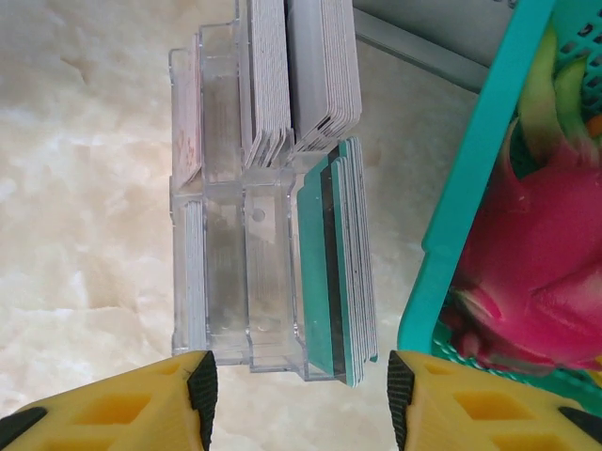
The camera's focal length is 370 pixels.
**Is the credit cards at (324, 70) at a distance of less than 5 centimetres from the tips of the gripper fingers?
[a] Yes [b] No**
b

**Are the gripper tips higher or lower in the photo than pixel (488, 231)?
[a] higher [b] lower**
b

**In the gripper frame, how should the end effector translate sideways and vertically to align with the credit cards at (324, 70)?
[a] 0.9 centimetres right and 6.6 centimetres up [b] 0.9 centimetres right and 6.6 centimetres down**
a

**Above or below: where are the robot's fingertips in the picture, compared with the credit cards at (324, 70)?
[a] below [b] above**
a

